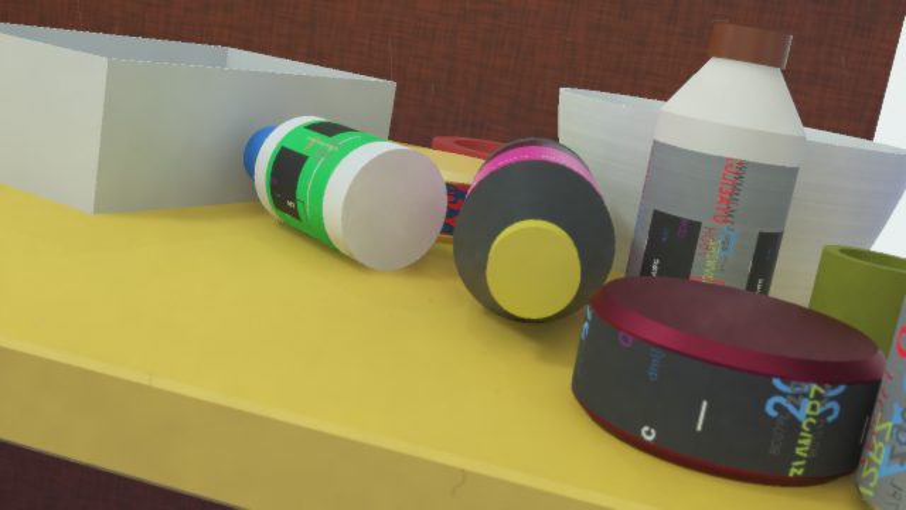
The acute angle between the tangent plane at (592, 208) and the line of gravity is 39°.
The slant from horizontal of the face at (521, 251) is 90°.
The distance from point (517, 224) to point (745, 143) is 11 centimetres.
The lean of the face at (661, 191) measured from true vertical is 0°.
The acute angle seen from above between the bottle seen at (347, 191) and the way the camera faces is 39°.
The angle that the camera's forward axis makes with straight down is 78°.
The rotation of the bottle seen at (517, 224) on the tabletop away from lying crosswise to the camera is 86°.
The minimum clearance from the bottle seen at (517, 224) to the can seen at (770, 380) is 1 centimetre.
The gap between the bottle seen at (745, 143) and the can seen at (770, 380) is 6 centimetres.
